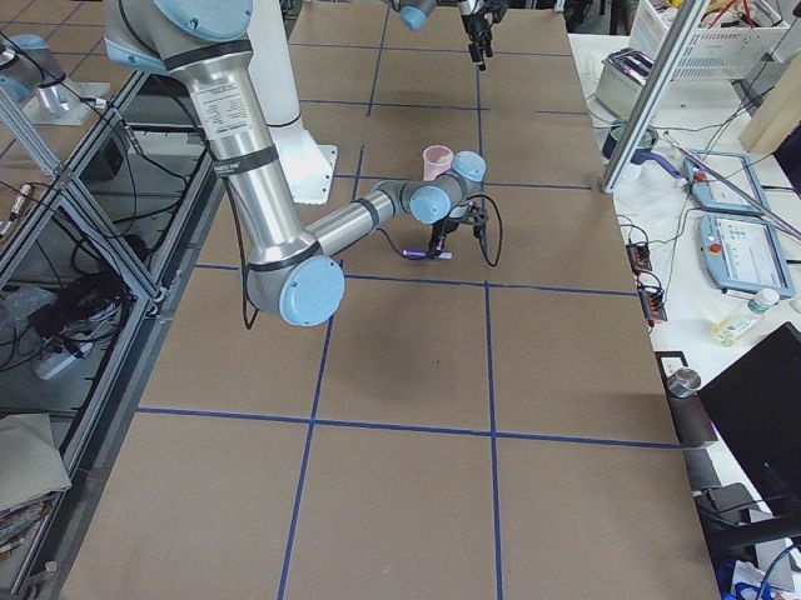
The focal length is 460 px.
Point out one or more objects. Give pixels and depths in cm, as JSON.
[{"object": "dark blue pot with lid", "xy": [643, 153], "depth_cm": 162.9}, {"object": "white plastic crate", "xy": [730, 38], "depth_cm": 184.6}, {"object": "black monitor", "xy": [755, 404], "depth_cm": 85.4}, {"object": "aluminium frame post", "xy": [656, 93], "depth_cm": 115.4}, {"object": "small metal cup", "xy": [683, 383], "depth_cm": 108.8}, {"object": "clear plastic bottle", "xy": [725, 333], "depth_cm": 122.3}]
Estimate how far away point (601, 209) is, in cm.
140.1
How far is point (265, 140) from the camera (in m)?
0.654
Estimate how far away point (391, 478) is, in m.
0.957
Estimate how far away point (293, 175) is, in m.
1.431
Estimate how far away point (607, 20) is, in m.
3.118
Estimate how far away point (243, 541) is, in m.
0.888
